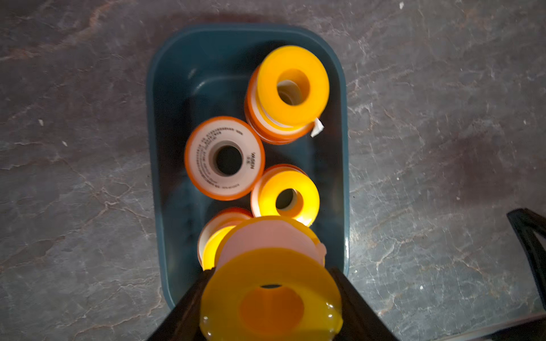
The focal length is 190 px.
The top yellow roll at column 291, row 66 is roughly 5.8 centimetres across.
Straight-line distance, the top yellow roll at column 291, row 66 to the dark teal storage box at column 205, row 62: 8.9 centimetres.
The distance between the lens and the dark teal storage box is 18.6 centimetres.
